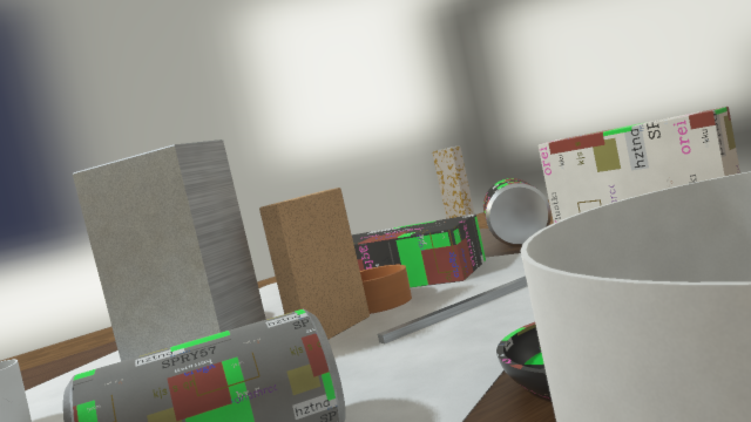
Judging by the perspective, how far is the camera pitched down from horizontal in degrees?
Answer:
4
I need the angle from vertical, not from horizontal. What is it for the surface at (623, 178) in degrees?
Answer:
0
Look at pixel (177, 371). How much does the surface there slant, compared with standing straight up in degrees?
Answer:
53
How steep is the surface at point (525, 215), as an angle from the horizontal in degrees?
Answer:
90
